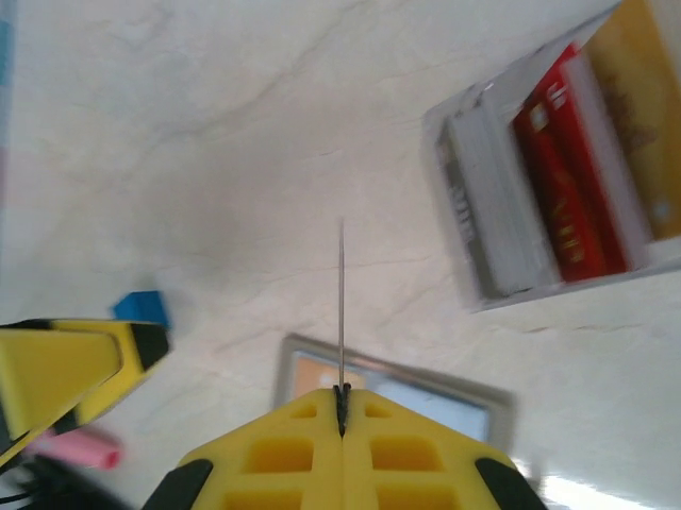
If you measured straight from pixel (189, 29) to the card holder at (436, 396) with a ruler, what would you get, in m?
0.366 metres.

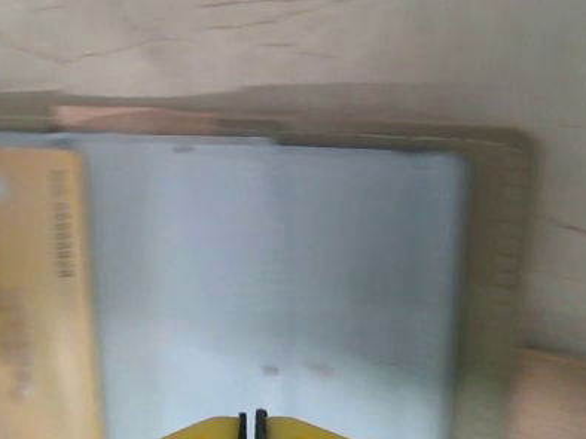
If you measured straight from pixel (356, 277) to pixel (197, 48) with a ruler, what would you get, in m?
0.057 metres.

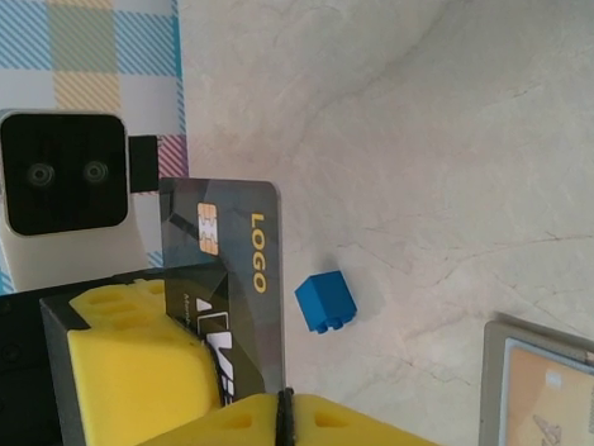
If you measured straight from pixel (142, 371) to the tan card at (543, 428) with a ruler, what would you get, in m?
0.244 metres.

